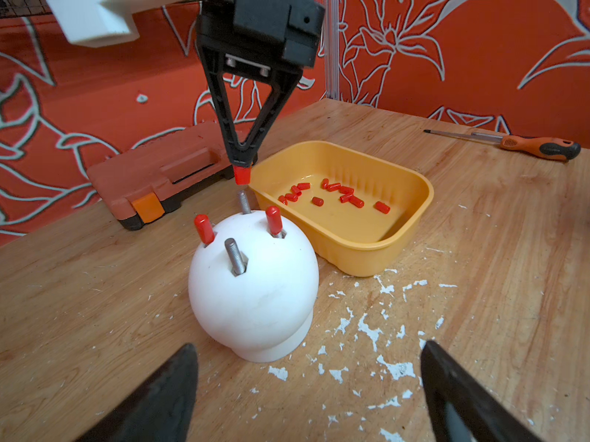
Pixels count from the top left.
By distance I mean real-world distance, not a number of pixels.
Distance from the spot at column 274, row 414 to the spot at column 32, row 294?
35.6 cm
What's the difference between how far the orange tool case at column 162, row 172 is and how far the spot at column 274, row 414 is from the camera?
21.9 cm
Find the distance between the spot at column 32, row 294 and the camera.
34.3 cm
How far is the spot at column 373, row 51 from me, looking through this camera?
71.6 cm
